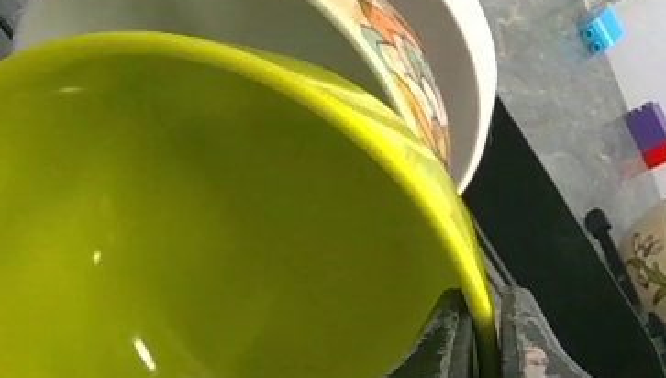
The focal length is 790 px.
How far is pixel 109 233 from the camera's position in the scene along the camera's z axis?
0.184 metres

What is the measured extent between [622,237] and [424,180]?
1.549 feet

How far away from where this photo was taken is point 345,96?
0.419ft

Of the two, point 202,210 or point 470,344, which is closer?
point 470,344

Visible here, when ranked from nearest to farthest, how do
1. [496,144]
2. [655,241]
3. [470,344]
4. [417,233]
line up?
[470,344] < [417,233] < [496,144] < [655,241]

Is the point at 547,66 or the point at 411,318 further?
the point at 547,66

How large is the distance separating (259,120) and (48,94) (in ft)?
0.130

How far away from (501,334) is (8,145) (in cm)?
9.8

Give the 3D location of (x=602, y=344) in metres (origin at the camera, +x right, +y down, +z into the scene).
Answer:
(0.132, 0.077, 0.372)

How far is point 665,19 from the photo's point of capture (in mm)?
806

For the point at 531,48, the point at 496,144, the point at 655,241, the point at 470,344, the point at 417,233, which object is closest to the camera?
the point at 470,344

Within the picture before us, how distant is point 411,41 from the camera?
20.1cm

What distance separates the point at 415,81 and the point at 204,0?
0.050m

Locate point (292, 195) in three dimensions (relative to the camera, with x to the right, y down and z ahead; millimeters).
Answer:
(-8, 1, 181)

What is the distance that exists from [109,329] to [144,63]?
64 mm

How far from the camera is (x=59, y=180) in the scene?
0.567 feet

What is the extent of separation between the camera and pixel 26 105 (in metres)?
0.154

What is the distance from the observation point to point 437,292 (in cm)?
16.7

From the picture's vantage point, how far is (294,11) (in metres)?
0.175

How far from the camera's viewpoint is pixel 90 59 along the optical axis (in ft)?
0.467

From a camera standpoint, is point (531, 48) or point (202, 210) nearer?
point (202, 210)

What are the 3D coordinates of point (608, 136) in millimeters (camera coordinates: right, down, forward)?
(250, -48, 693)
